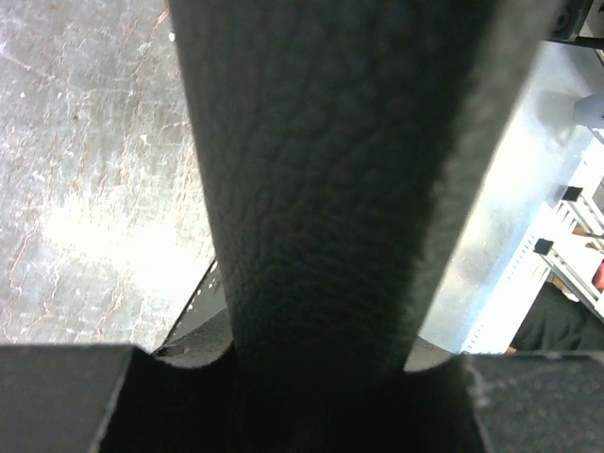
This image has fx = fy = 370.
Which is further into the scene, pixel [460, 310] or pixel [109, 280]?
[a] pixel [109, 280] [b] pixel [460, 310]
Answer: b
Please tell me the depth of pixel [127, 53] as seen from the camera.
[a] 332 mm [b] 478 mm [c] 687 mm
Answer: a
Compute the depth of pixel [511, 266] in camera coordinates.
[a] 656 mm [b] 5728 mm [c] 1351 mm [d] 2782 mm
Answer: a
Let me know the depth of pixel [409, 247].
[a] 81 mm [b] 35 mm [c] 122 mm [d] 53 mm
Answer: d
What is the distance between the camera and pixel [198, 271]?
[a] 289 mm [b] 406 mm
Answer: b
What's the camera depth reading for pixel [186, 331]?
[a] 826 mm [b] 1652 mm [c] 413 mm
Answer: c
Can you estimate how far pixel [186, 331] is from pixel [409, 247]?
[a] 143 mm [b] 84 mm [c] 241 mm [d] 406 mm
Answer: d
